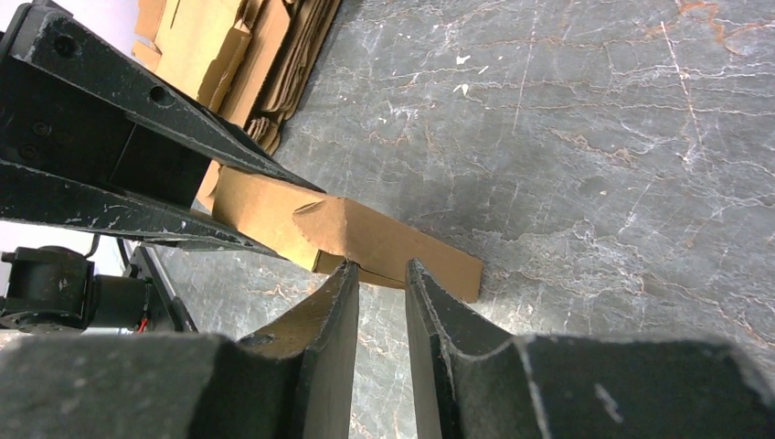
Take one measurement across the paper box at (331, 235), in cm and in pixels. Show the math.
Physical size ≈ 15.0 cm
Endpoints: (214, 204), (480, 275)
Size in the image = √((480 - 214)² + (275 - 204)²) = 275 px
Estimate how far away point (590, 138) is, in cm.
22.0
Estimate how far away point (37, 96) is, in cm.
14.6
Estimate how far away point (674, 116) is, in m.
0.197
